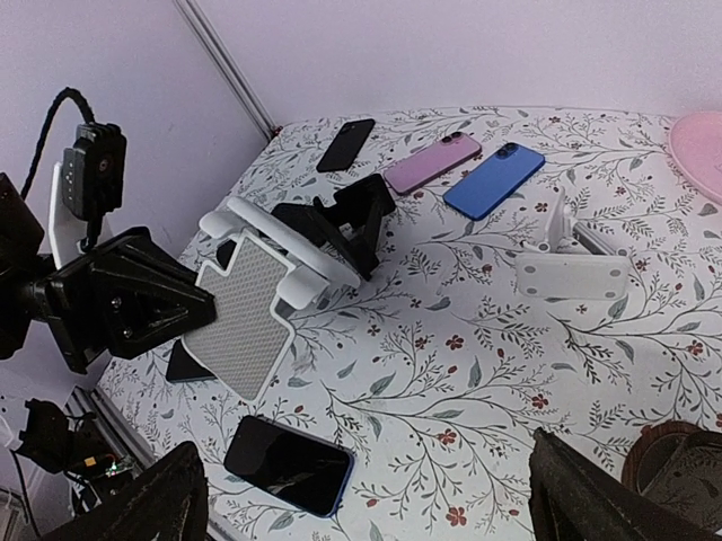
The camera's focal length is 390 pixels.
Is the point at <309, 169> located more distant from the camera compared to the point at <415, 40>? Reply YES or NO. YES.
Assess if the point at <120, 45> is at a larger distance from the camera than the point at <196, 328>. Reply YES or NO. YES.
So how far away from us is the point at <538, 99> in this picture in cm? Just the number. 53.7
Estimate how far from the lens the point at <102, 409> is. (in cm) Just the number. 52.1
Distance of the point at <428, 152> from the lens in cm? Just the number. 56.3
how far is the point at <120, 45> from the point at <428, 152> in real life
(in cm) Just the number. 62.5
What's the distance between the point at <309, 169> and the point at <538, 99> in cm? Just the number. 41.9
